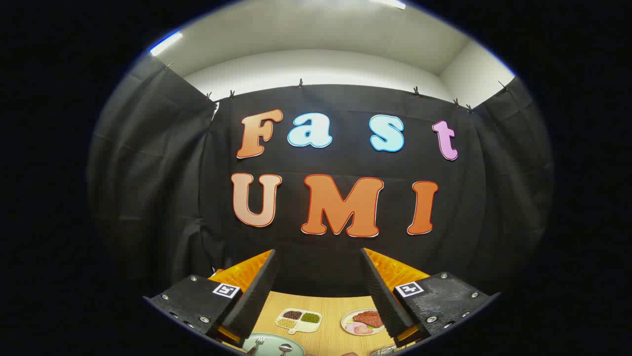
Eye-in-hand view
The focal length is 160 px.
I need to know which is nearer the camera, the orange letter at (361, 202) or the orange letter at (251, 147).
orange letter at (361, 202)

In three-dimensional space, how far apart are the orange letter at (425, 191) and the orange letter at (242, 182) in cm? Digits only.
92.4

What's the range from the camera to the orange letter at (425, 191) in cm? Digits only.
66.5

